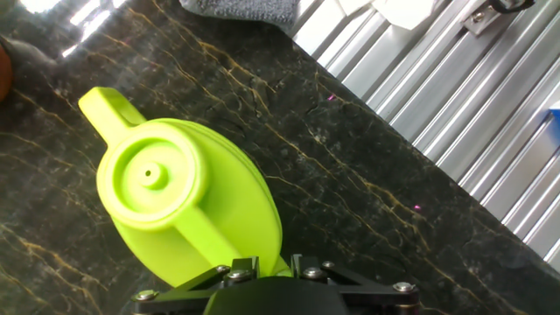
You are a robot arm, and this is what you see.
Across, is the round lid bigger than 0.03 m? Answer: yes
